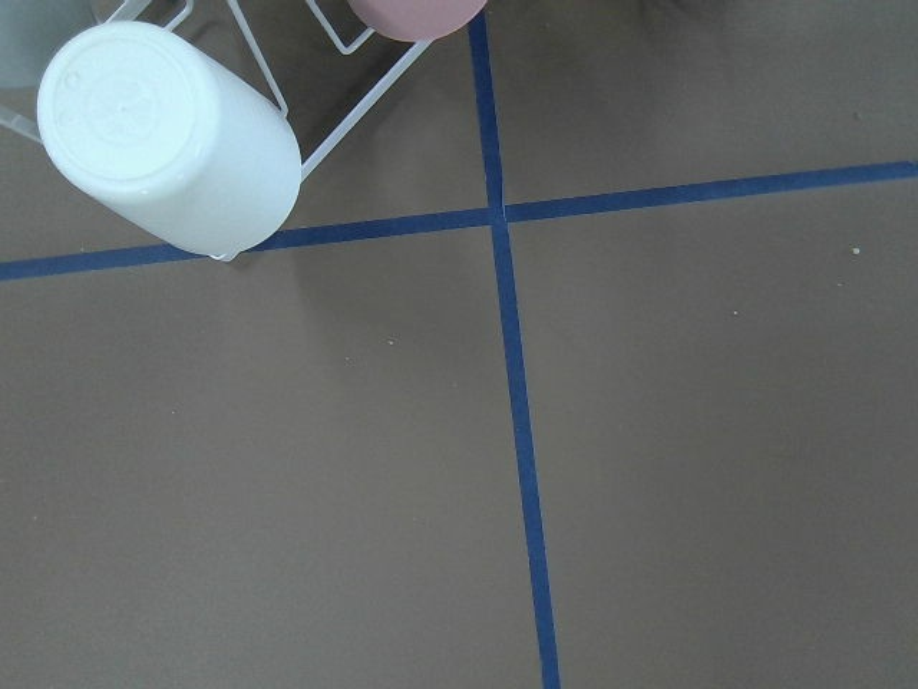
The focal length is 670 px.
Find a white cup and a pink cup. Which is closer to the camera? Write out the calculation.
White cup: at (151, 128), depth ≈ 20.8 cm
Pink cup: at (396, 25), depth ≈ 29.9 cm
Comparison: 20.8 < 29.9
Closer to the camera: white cup
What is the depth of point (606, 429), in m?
0.375
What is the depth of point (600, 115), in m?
0.369
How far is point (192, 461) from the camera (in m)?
0.372
